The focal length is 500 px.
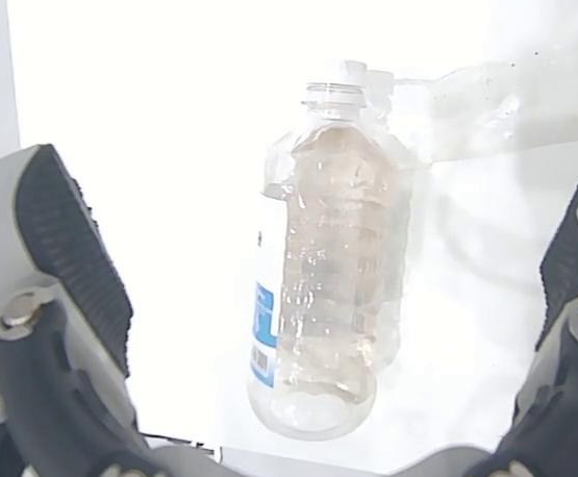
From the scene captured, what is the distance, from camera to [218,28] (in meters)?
0.28

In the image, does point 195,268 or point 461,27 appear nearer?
point 461,27

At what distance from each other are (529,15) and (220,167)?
18.9cm

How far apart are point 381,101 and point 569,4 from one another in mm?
102

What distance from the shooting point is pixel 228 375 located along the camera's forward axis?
0.33 metres

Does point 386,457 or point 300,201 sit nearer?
point 300,201

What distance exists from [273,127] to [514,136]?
131 mm

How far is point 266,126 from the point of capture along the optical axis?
0.935 feet

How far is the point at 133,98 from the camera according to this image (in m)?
0.31

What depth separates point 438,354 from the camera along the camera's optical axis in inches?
10.92

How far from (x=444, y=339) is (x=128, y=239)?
0.683 ft

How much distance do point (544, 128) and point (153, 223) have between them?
0.781 ft

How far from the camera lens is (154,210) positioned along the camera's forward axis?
327 millimetres

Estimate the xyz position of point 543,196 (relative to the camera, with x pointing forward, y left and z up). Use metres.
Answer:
(0.239, -0.127, 0.020)

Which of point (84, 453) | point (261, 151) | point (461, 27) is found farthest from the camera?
point (261, 151)

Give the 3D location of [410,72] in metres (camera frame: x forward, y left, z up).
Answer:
(0.248, -0.064, 0.086)

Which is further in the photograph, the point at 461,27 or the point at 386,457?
the point at 386,457

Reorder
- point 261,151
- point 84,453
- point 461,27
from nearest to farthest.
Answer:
point 84,453
point 461,27
point 261,151

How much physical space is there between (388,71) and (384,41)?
0.053 feet

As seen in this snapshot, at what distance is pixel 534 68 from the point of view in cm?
22.6

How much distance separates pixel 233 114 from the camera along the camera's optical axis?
0.954 feet

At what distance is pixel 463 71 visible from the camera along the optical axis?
0.782 ft

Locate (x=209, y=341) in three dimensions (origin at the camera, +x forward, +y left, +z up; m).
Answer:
(0.332, 0.050, -0.064)
